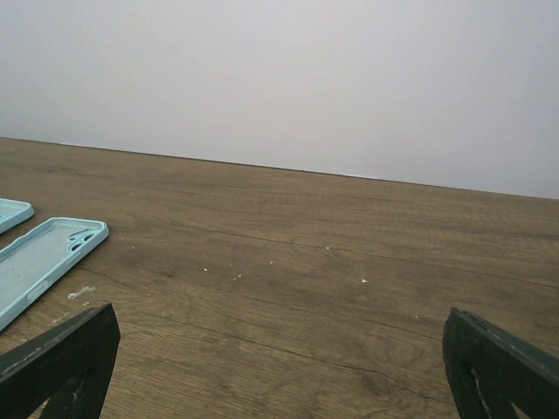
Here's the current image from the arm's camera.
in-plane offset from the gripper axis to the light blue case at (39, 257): Left 0.232 metres, down 0.106 metres.
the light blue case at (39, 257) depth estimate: 0.322 metres.
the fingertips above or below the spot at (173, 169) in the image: Below.
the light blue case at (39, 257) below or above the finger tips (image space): Above.
